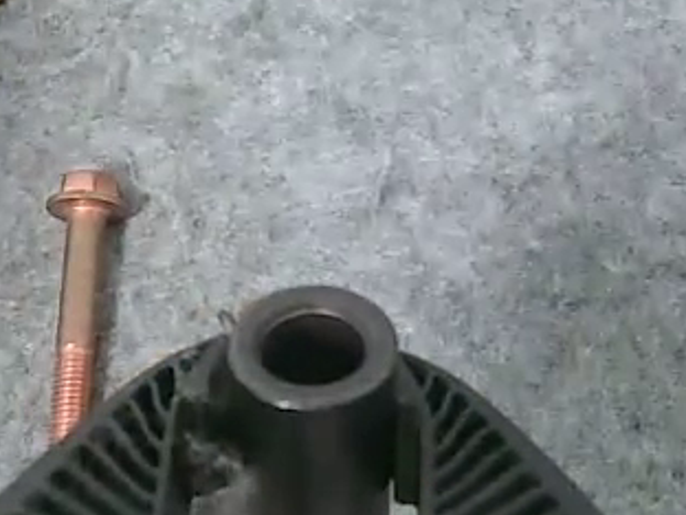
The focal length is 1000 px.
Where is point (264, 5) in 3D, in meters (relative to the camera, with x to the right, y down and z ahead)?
(-0.022, -0.072, 0.280)

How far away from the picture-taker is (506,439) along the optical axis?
0.108 m

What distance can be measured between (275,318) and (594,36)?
170 mm

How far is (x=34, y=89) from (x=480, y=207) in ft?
0.435

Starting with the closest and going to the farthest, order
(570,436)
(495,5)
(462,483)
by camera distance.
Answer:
(462,483), (570,436), (495,5)

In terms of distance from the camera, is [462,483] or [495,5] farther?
[495,5]

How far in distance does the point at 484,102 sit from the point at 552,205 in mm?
34

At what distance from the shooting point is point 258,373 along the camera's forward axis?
11.2 centimetres

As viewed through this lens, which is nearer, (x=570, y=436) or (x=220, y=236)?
(x=570, y=436)

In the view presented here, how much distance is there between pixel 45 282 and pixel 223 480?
6.17 inches

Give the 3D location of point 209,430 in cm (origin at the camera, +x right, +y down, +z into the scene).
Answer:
(-1.5, 2.0, 11.7)

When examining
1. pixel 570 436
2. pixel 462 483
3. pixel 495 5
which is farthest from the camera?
pixel 495 5

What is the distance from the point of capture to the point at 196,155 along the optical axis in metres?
0.265

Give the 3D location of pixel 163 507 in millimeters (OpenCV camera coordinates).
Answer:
(-18, 25, 101)

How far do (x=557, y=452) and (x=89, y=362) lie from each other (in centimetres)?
11.1

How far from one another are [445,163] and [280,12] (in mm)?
69

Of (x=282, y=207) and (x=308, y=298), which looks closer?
(x=308, y=298)

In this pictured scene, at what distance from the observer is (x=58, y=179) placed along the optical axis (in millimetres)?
270

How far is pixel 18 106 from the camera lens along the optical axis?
281mm

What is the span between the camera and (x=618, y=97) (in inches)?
9.85

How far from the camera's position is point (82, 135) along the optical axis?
27.4cm

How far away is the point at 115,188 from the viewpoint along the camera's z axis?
0.254 metres

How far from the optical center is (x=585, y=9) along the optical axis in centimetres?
26.1
